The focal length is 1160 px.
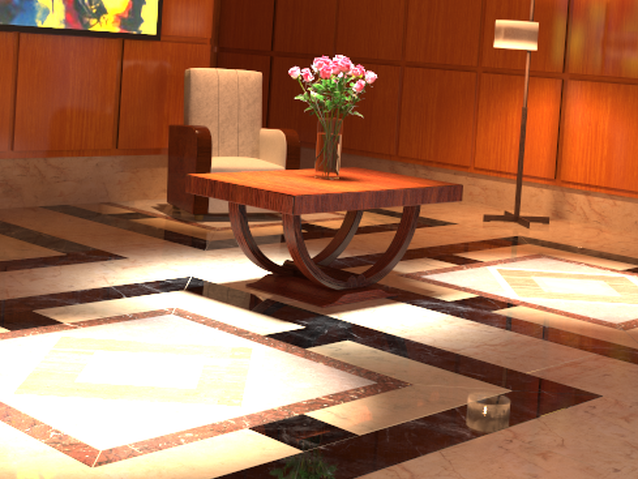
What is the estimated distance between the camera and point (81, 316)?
4.82 metres

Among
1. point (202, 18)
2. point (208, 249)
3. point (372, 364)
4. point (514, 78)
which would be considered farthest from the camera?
point (514, 78)

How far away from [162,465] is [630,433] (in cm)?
151

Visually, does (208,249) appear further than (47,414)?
Yes

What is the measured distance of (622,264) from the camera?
689 cm

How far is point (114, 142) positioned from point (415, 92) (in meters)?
2.78

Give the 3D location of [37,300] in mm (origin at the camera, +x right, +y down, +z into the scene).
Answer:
(-1202, 256, 5032)

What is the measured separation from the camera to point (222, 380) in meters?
4.06

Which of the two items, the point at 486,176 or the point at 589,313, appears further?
the point at 486,176

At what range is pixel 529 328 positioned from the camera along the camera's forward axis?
512 centimetres

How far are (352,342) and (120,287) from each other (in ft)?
4.18

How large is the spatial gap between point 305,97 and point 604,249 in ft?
9.03

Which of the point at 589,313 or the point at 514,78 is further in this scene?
the point at 514,78

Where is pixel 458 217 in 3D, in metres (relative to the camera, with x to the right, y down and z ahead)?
(1.01, -0.16, 8.41)

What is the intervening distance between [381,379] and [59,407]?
1153 mm

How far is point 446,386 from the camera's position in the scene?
4.16m

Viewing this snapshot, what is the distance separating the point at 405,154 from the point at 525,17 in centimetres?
161

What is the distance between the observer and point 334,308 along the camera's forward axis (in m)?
5.25

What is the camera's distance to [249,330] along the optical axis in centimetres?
476

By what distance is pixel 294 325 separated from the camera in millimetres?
4892

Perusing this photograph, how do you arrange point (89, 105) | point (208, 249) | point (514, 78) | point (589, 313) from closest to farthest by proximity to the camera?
point (589, 313) < point (208, 249) < point (89, 105) < point (514, 78)

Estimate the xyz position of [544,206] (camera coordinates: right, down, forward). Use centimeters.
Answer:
(172, -25, 880)

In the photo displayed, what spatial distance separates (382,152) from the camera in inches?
387
